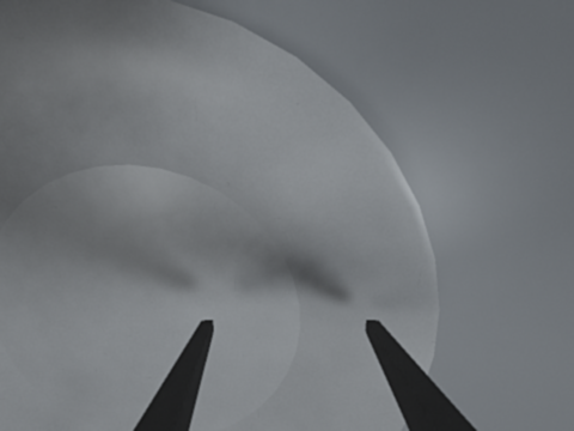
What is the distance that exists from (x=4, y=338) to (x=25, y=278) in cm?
3.3

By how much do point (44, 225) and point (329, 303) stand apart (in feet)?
0.375

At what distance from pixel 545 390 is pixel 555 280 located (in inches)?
2.21

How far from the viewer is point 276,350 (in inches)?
4.94

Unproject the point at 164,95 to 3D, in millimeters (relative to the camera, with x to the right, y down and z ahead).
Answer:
(-39, -38, 89)

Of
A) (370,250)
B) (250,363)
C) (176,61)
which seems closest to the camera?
(176,61)

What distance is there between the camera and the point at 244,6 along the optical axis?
0.094 metres

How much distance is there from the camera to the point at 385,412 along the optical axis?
0.402 ft

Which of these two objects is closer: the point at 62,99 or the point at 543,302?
the point at 62,99

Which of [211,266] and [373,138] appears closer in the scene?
[373,138]

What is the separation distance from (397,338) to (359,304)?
1.9 cm

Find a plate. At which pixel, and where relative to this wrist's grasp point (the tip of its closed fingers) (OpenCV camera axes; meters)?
(136, 226), offset (-0.058, -0.033, 0.007)

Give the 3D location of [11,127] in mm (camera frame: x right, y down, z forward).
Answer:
(-91, -29, 90)

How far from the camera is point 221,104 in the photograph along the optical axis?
90mm

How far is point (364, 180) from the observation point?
0.316 ft

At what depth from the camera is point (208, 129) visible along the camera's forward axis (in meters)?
0.094

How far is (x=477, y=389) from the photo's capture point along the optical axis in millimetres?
141

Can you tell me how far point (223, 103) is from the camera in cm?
9.0
